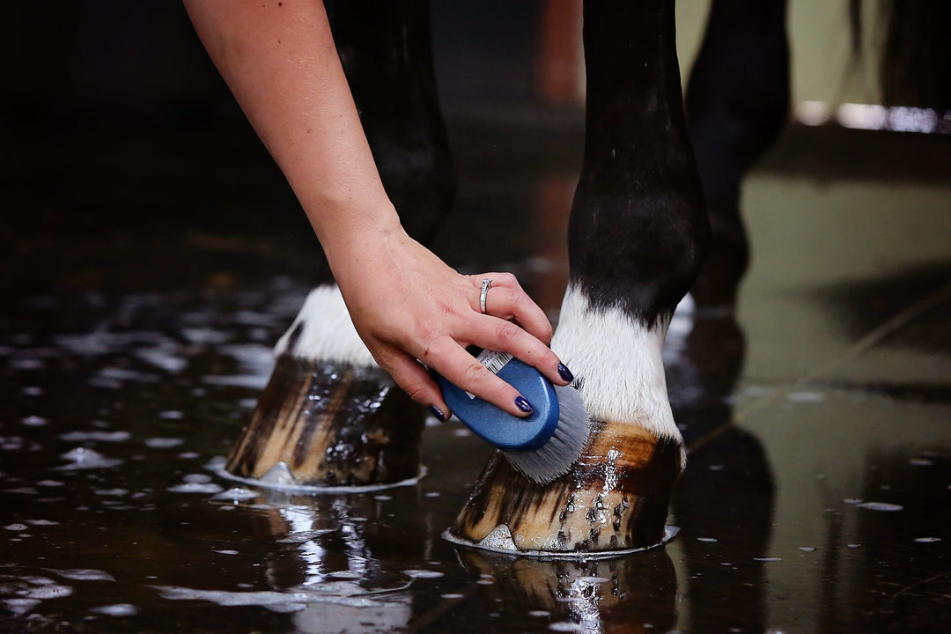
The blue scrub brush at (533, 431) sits 1.245m from the camera.
